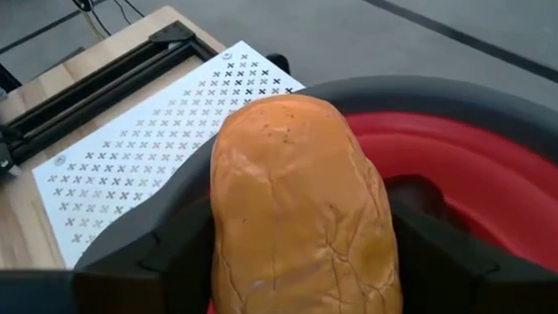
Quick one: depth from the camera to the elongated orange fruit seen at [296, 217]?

The elongated orange fruit seen at [296, 217] lies at roughly 0.077 m from the camera.

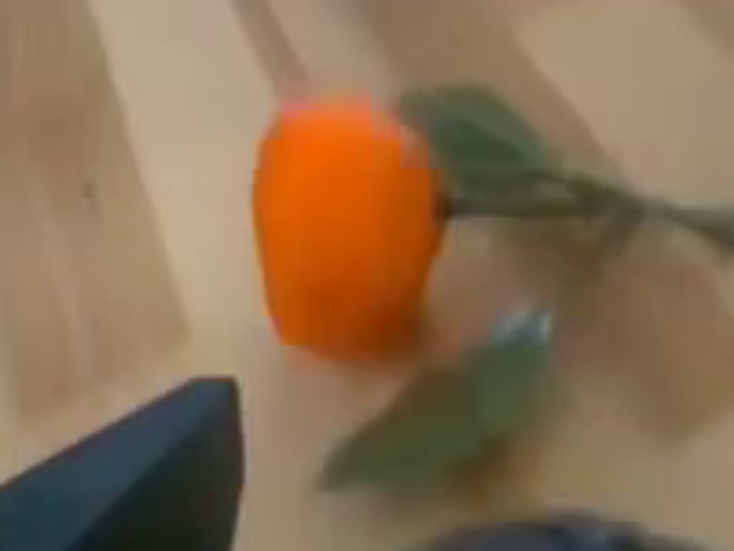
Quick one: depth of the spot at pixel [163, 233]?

The spot at pixel [163, 233] lies at roughly 0.262 m from the camera.

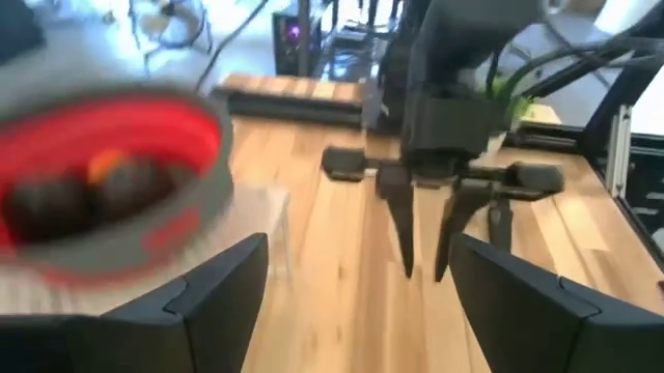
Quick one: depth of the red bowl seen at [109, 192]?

The red bowl seen at [109, 192] lies at roughly 0.236 m from the camera.

